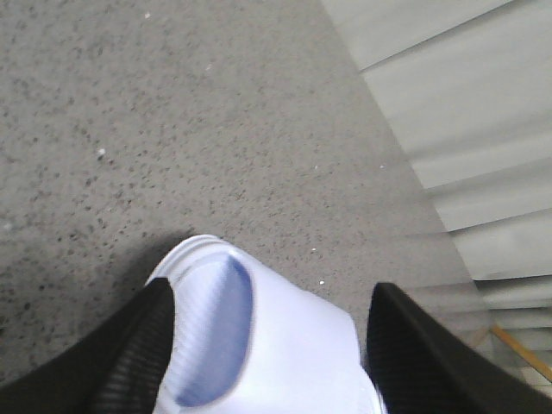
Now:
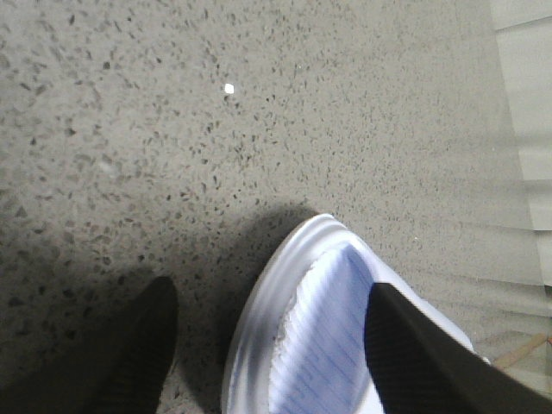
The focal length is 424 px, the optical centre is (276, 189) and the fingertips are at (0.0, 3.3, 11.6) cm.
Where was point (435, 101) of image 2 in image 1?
[308, 135]
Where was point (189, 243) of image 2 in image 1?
[84, 273]
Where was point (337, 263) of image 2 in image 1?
[220, 270]
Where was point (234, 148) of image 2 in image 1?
[114, 195]
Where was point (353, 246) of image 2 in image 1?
[230, 254]
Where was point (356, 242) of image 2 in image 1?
[234, 252]
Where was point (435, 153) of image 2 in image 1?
[319, 176]
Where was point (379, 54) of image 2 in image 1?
[242, 107]
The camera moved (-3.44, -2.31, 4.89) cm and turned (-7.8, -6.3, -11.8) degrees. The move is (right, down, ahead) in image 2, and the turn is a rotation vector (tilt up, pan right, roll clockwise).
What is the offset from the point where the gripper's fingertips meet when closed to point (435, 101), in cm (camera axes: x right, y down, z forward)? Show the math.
Match in image 1: (308, 135)
Lens distortion: small
Without the rotation = (308, 135) rotated by (7.8, 6.3, 11.8) degrees = (374, 87)
Shift in x = 374 - 435 = -61 px
Pixels from centre = 374 - 276 = 98 px
Depth = (focal length × move right - pixels from centre × move ahead) / shift = (424 × (-3.44) - 98 × 4.89) / (-61) = (-1458.56 - 479.22) / (-61) = -1937.78 / (-61) = 31.8 cm
Right of the camera = (x - centre x) × depth / focal length = (435 - 276) × 31.8 / 424 = 11.9 cm
Down from the camera = (y - centre y) × depth / focal length = (101 - 189) × 31.8 / 424 = -6.6 cm
Offset = (right, down, depth) - fingertips = (11.9, -6.6, 31.8) - (0.0, 3.3, 11.6) = (11.9, -9.9, 20.2) cm
Between the fingers? no
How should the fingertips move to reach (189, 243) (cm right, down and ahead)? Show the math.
Match in image 1: (84, 273)
Lens distortion: small
Without the rotation = (84, 273) rotated by (7.8, 6.3, 11.8) degrees = (133, 178)
Shift in y = 178 - 243 = -65 px
Pixels from centre = 178 - 189 = -11 px
Depth = (focal length × move down - pixels from centre × move ahead) / shift = (424 × (-2.31) - (-11) × 4.89) / (-65) = (-979.44 - (-53.79)) / (-65) = -925.65 / (-65) = 14.2 cm
Right of the camera = (x - centre x) × depth / focal length = (189 - 276) × 14.2 / 424 = -2.9 cm
Down from the camera = (y - centre y) × depth / focal length = (243 - 189) × 14.2 / 424 = 1.8 cm
Offset = (right, down, depth) - fingertips = (-2.9, 1.8, 14.2) - (0.0, 3.3, 11.6) = (-2.9, -1.5, 2.6) cm
Between the fingers? no
